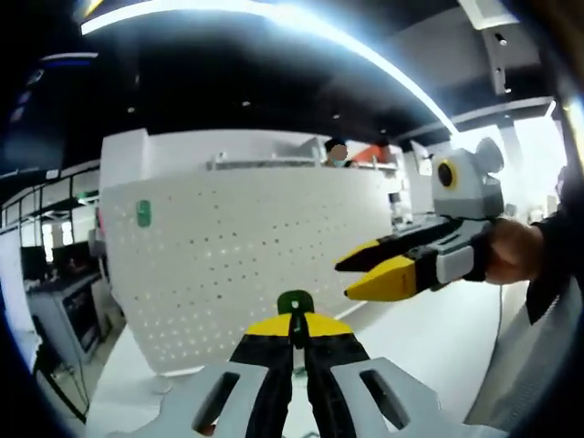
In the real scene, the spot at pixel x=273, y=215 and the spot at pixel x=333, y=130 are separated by 3.56 m, point to point.
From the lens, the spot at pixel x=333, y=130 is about 3.37 m away.
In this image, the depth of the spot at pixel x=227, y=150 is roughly 2.64 m.
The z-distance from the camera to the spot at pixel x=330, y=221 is 0.44 m.
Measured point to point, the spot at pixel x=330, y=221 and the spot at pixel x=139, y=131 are 2.95 m apart.
